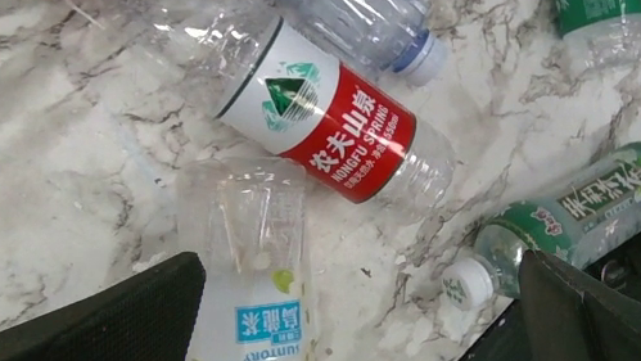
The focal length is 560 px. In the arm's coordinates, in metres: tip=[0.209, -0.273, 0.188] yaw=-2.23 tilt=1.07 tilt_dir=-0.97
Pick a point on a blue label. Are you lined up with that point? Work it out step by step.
Blue label: pixel (270, 324)
Spot straight below the gripper: (240, 259)
Error right in the image ≈ 0.015 m
Error up in the image ≈ -0.030 m
Image right, in the arm's axes = (cos(yaw), sin(yaw)) = (cos(-2.23), sin(-2.23)) = (-0.612, -0.790)
Image up, in the arm's axes = (-sin(yaw), cos(yaw)) = (0.790, -0.612)
Move = error right × image right + error up × image up = 0.015 × (-0.612, -0.790) + (-0.030) × (0.790, -0.612) = (-0.033, 0.007) m
Goal = tip + move = (0.209, -0.273) + (-0.033, 0.007) = (0.176, -0.266) m
Length of the move = √((-0.033)² + 0.007²) = 0.034 m
Lined up (within 0.02 m)? 0.034 ≥ 0.02, so no
